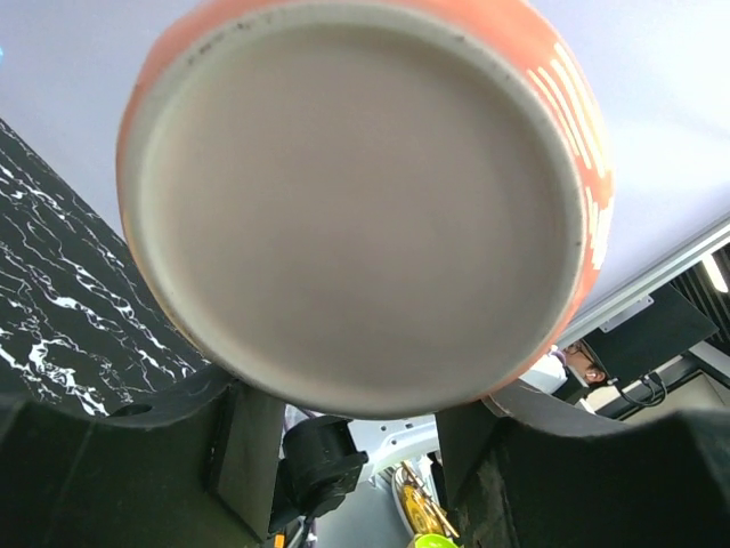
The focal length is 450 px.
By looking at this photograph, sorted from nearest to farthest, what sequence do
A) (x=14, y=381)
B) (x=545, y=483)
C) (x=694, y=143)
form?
1. (x=545, y=483)
2. (x=14, y=381)
3. (x=694, y=143)

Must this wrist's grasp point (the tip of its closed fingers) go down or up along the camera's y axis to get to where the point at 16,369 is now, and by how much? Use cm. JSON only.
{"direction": "down", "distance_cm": 5.9}

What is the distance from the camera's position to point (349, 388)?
87mm

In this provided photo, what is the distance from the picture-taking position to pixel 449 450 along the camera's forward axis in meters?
0.110

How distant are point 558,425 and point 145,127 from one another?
0.080 m

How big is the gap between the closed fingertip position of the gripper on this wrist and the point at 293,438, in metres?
0.352

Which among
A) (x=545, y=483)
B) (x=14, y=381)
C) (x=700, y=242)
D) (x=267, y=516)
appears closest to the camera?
(x=545, y=483)

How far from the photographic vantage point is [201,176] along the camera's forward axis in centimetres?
7.6

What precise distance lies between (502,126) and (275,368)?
0.059 meters

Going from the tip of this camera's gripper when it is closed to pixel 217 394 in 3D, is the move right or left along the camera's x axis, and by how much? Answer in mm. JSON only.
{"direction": "left", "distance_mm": 26}

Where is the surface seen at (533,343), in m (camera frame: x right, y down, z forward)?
(0.029, 0.011, 0.078)

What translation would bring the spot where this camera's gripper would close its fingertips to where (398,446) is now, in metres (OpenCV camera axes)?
(0.036, 0.160, 0.322)

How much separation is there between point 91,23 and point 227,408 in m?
0.720

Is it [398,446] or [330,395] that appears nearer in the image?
[330,395]

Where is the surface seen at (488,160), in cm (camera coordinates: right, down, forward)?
(1.9, -1.9, 7.0)

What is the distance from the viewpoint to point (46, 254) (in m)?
0.485

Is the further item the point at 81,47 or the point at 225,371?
the point at 81,47

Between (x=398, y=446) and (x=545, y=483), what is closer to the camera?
(x=545, y=483)

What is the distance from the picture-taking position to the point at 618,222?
2.416ft

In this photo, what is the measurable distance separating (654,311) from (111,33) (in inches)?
40.99

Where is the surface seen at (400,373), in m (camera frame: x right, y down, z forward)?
(0.007, 0.018, 0.085)

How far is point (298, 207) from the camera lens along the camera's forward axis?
0.249 ft

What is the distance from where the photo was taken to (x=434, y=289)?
0.255ft

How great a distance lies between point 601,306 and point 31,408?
868 mm

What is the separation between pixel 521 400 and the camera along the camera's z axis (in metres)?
0.083

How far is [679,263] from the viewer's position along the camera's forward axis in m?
0.755
